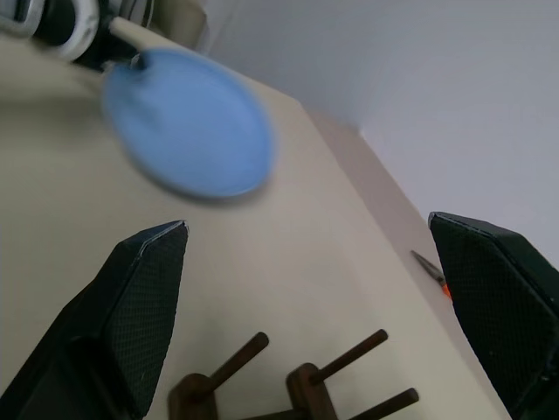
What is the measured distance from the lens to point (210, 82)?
1.576ft

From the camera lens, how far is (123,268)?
0.07 metres

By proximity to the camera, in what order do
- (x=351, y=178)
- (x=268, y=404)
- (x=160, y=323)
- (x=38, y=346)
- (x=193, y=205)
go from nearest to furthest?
1. (x=38, y=346)
2. (x=160, y=323)
3. (x=268, y=404)
4. (x=193, y=205)
5. (x=351, y=178)

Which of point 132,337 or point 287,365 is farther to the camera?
point 287,365

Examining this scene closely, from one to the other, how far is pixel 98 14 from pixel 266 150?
0.24 meters

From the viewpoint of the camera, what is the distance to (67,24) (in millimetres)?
258

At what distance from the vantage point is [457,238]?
0.283ft

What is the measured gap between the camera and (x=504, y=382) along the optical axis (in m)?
0.07

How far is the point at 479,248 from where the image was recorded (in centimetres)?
7.7

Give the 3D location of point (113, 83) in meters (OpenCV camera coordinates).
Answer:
(-0.166, -0.130, 0.353)

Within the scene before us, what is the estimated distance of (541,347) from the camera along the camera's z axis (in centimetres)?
6.2

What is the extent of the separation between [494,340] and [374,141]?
2.572ft

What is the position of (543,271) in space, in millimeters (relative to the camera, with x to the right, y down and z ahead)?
(51, 12, 65)

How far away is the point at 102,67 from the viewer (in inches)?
12.63

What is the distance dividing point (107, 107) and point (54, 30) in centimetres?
9.3

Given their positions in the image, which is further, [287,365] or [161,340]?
[287,365]

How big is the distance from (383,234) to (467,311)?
49.0 centimetres

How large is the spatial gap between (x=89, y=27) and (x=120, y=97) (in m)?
0.09

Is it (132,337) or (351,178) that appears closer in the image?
(132,337)

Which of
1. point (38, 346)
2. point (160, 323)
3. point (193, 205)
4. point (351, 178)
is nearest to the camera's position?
point (38, 346)

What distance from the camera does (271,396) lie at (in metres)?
0.25

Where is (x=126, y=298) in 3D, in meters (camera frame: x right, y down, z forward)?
(-0.027, 0.016, 0.063)
